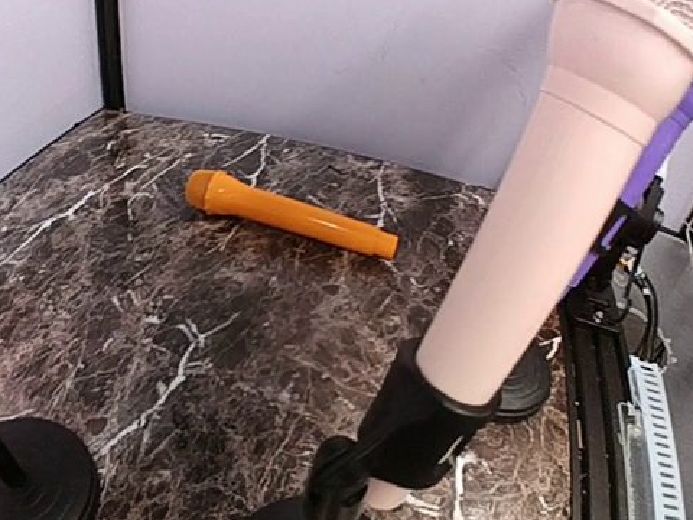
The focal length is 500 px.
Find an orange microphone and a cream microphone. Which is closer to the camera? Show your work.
Orange microphone: pixel (212, 191), depth ≈ 50.9 cm
Cream microphone: pixel (633, 25), depth ≈ 9.2 cm
Depths: 9.2 < 50.9
Closer: cream microphone
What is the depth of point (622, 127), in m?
0.11
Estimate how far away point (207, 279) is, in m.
0.47
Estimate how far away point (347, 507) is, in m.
0.19
